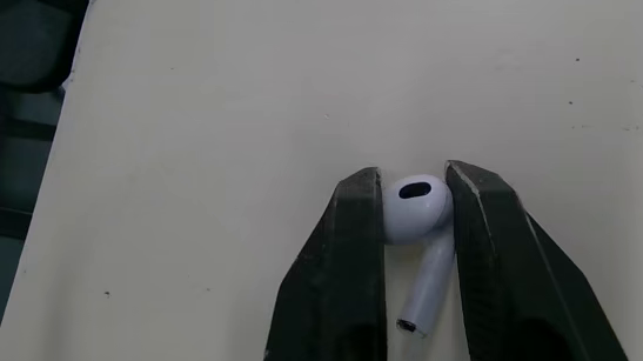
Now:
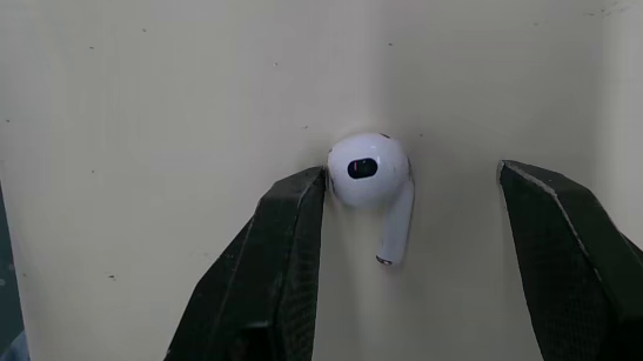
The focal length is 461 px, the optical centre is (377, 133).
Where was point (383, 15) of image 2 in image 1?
[437, 63]
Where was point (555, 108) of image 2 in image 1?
[593, 189]
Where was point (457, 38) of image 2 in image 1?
[504, 98]
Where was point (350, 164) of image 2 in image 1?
moved
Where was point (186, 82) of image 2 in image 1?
[236, 86]
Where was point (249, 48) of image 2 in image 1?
[305, 68]
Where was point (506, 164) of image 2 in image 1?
moved
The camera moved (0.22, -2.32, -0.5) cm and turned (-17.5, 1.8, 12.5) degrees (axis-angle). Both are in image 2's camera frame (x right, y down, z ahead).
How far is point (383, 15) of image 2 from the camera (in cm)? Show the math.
Match in image 1: (437, 63)
Lens distortion: small
With the camera's turn undone = (437, 63) rotated by (17.5, -1.8, -12.5) degrees = (393, -103)
Shift in y = -103 - 15 = -118 px
Pixels from centre = -103 - 133 = -236 px
Depth = (focal length · move down - pixels from centre · move ahead) / shift = (461 · (-2.32) - (-236) · (-0.5)) / (-118) = (-1069.52 - 118) / (-118) = -1187.52 / (-118) = 10.1 cm
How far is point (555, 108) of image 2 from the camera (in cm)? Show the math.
Match in image 1: (593, 189)
Lens distortion: small
With the camera's turn undone = (593, 189) rotated by (17.5, -1.8, -12.5) degrees = (572, 1)
Shift in y = 1 - 108 = -107 px
Pixels from centre = 1 - 133 = -132 px
Depth = (focal length · move down - pixels from centre · move ahead) / shift = (461 · (-2.32) - (-132) · (-0.5)) / (-107) = (-1069.52 - 66) / (-107) = -1135.52 / (-107) = 10.6 cm
